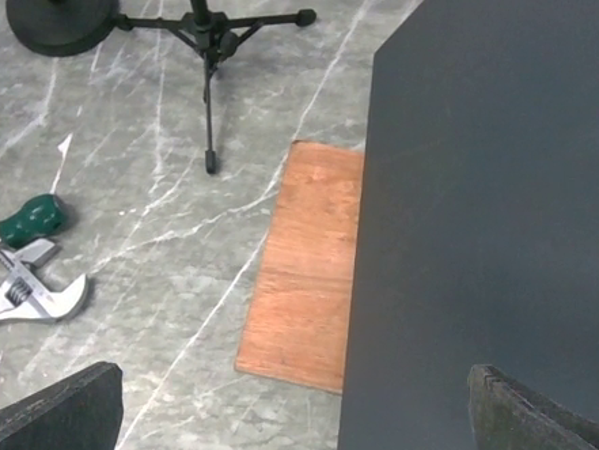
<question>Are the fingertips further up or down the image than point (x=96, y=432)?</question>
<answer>up</answer>
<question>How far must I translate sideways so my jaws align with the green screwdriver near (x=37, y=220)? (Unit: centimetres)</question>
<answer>left: 23.6</answer>
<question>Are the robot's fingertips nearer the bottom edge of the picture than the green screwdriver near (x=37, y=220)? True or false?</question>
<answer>true</answer>
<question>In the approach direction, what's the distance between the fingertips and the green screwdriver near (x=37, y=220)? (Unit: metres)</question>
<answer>0.298</answer>
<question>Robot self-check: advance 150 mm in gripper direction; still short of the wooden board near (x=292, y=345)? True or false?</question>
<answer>true</answer>
